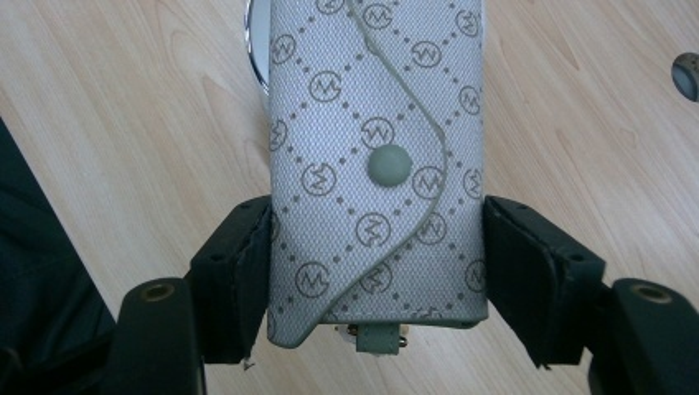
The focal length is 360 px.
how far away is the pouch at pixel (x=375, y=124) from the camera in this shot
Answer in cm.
Approx. 8.0 centimetres.
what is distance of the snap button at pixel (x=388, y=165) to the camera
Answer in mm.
Approx. 76 millimetres.
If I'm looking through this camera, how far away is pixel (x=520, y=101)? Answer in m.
Approx. 0.298 metres.
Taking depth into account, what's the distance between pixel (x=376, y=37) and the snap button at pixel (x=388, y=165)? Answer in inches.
Approx. 1.2 inches.
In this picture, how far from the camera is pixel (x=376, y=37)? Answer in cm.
Approx. 8.3 centimetres.
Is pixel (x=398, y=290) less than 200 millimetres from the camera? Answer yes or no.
Yes.
